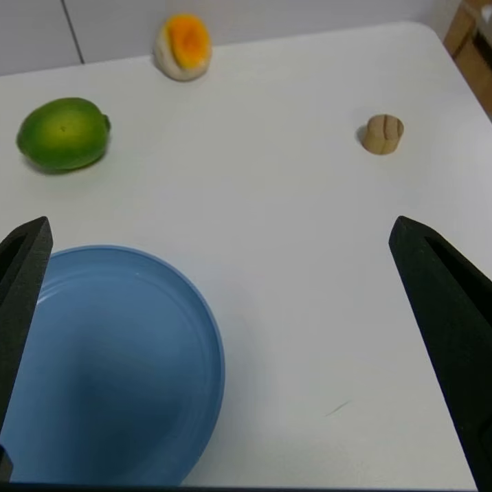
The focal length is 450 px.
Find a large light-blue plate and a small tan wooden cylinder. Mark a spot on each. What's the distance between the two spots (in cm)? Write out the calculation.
Large light-blue plate: pixel (114, 404), depth: about 30.9 cm
Small tan wooden cylinder: pixel (383, 132), depth: about 39.6 cm
Offset across the image: about 31.1 cm
Depth offset = 39.6 - 30.9 = 8.7 cm
Distance = sqrt(offset across the image^2 + depth offset^2) = sqrt(31.1^2 + 8.7^2) = 32.3 cm
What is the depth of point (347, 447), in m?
0.285
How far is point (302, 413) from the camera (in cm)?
29.9
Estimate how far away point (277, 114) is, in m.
0.449
